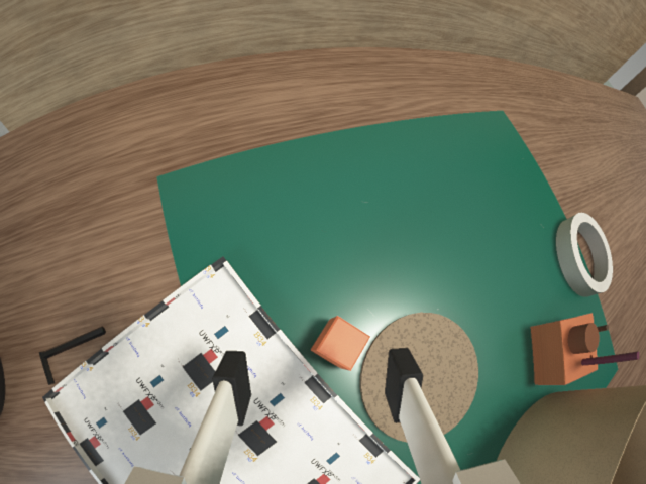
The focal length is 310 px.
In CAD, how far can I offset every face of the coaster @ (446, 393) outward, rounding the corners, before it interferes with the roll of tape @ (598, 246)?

6 inches

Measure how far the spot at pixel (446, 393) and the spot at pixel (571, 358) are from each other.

5 inches

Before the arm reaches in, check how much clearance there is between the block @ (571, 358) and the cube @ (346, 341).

7 inches

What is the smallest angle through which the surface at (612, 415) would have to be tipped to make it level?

90°

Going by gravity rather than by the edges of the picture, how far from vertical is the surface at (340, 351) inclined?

90°

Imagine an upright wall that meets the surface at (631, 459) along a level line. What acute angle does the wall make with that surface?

1°

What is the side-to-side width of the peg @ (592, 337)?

1 inch

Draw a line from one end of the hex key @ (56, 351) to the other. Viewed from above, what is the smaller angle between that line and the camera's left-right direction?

27°

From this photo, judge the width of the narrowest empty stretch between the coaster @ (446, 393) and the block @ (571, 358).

3 inches

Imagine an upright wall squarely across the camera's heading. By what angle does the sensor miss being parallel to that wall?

68°

